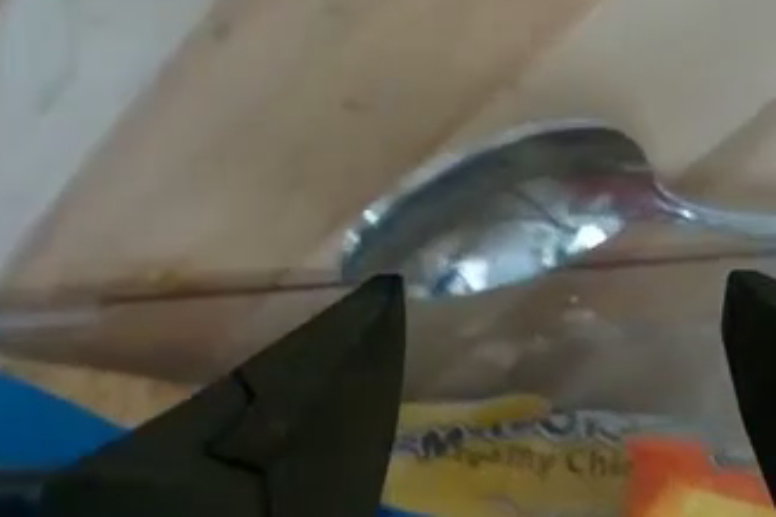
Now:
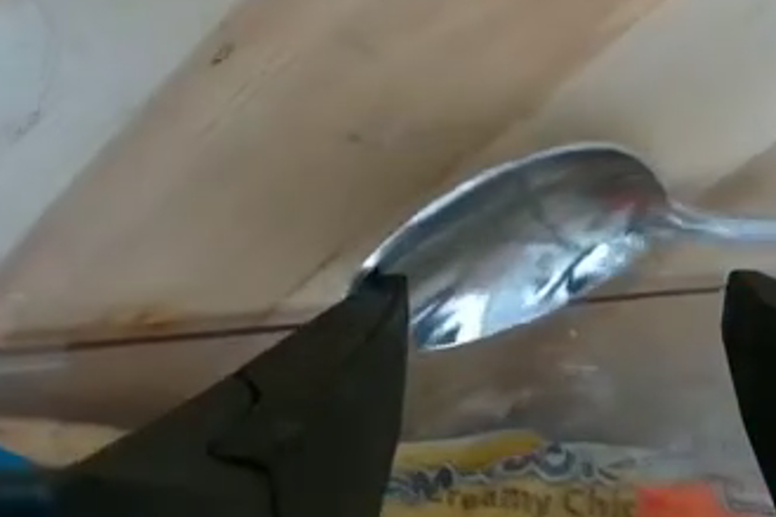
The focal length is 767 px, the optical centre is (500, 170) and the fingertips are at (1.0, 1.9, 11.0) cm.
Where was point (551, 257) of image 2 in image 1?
[543, 231]
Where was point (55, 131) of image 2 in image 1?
[78, 103]
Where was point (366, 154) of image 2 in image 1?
[362, 120]
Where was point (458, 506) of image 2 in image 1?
[466, 462]
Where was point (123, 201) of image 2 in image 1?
[144, 165]
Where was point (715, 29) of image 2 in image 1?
out of view
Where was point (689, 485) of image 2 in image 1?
[683, 445]
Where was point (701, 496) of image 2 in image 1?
[694, 456]
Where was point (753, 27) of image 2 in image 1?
out of view
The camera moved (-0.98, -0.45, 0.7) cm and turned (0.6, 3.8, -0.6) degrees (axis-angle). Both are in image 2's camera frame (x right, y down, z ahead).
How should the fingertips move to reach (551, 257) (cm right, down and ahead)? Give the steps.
Same point in image 1: (543, 231)
Lens distortion: small
With the camera's turn undone = (543, 231) rotated by (-0.6, -3.8, 0.6) degrees = (491, 239)
Parallax in x = 491 − 551 = -60 px
Pixels from centre = 491 − 500 = -9 px
Depth = (focal length × move right − pixels from centre × move ahead) ÷ parallax = (767 × (-0.98) − (-9) × 0.7) ÷ (-60) = (-751.66 − (-6.3)) ÷ (-60) = -745.36 ÷ (-60) = 12.4 cm
Right of the camera = (x − centre x) × depth ÷ focal length = (551 − 500) × 12.4 ÷ 767 = 0.8 cm
Down from the camera = (y − centre y) × depth ÷ focal length = (257 − 170) × 12.4 ÷ 767 = 1.4 cm
Offset = (right, down, depth) − fingertips = (0.8, 1.4, 12.4) − (1.0, 1.9, 11.0) = (-0.2, -0.5, 1.4) cm
Between the fingers? no
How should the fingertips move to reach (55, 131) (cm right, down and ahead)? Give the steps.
Same point in image 1: (78, 103)
Lens distortion: small
With the camera's turn undone = (78, 103) rotated by (-0.6, -3.8, 0.6) degrees = (10, 104)
Parallax in x = 10 − 55 = -45 px
Pixels from centre = 10 − 500 = -490 px
Depth = (focal length × move right − pixels from centre × move ahead) ÷ parallax = (767 × (-0.98) − (-490) × 0.7) ÷ (-45) = (-751.66 − (-343)) ÷ (-45) = -408.66 ÷ (-45) = 9.1 cm
Right of the camera = (x − centre x) × depth ÷ focal length = (55 − 500) × 9.1 ÷ 767 = -5.3 cm
Down from the camera = (y − centre y) × depth ÷ focal length = (131 − 170) × 9.1 ÷ 767 = -0.5 cm
Offset = (right, down, depth) − fingertips = (-5.3, -0.5, 9.1) − (1.0, 1.9, 11.0) = (-6.3, -2.4, -1.9) cm
Between the fingers? no
